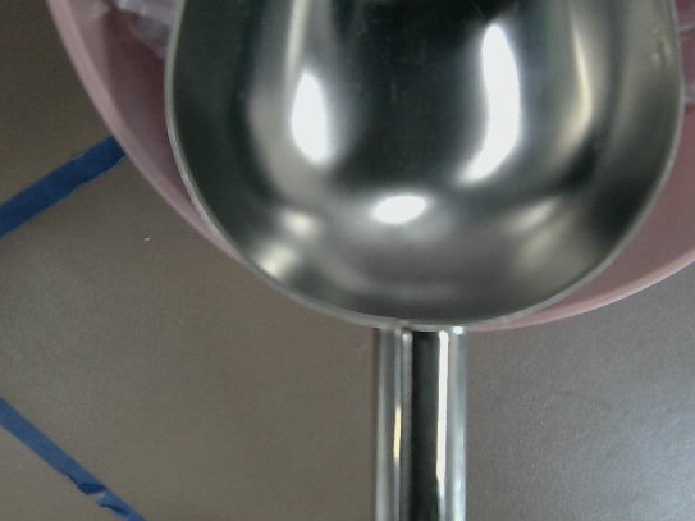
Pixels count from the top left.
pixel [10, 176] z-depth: 0.215 metres
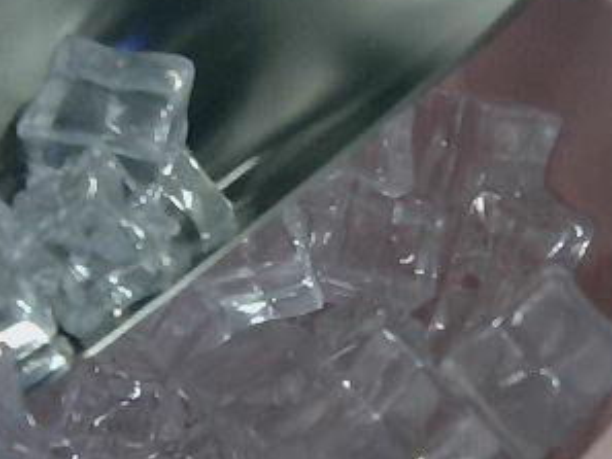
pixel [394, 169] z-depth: 0.205 metres
